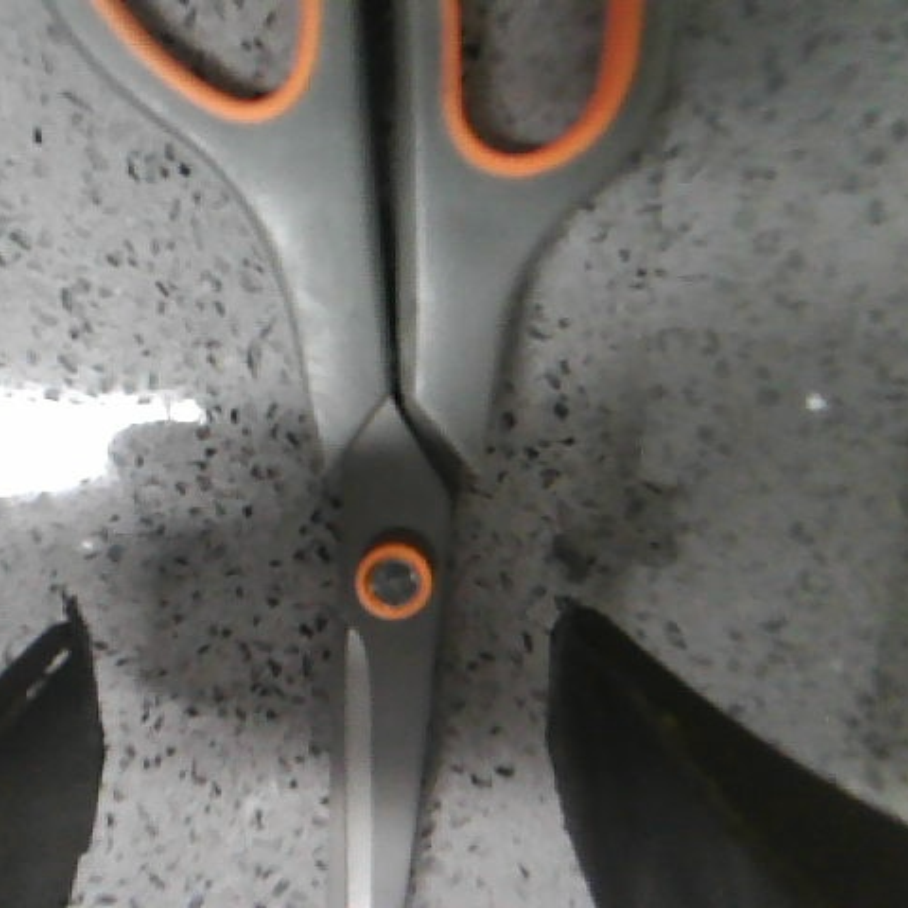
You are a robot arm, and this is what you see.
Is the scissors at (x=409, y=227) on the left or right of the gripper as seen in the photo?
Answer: Right.
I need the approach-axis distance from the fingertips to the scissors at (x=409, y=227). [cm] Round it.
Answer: 2 cm.
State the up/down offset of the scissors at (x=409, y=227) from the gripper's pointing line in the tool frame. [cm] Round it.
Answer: Up 5 cm.
